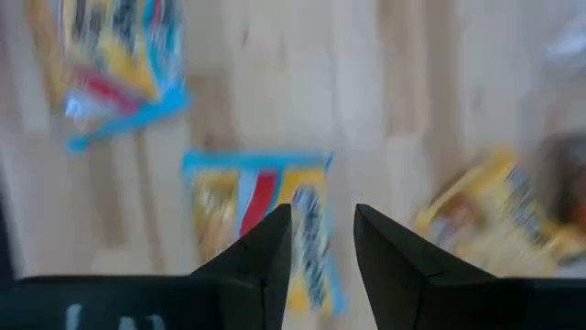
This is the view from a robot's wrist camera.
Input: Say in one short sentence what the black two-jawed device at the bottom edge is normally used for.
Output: It is used to grasp and pick up objects.
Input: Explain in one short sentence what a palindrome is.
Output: A palindrome is a word or phrase that reads the same forwards and backwards.
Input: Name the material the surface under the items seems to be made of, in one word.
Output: Wood
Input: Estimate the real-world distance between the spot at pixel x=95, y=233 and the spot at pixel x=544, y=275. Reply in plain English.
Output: Just about 38.0cm.
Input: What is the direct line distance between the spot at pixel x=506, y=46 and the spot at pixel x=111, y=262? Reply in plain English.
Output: Roughly 41.4cm in a straight line.
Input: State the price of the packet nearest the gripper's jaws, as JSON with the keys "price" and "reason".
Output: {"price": null, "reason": "The photo doesn't show what the packet costs."}
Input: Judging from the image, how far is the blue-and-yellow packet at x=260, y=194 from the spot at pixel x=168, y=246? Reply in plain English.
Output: The distance is about 8.7cm.
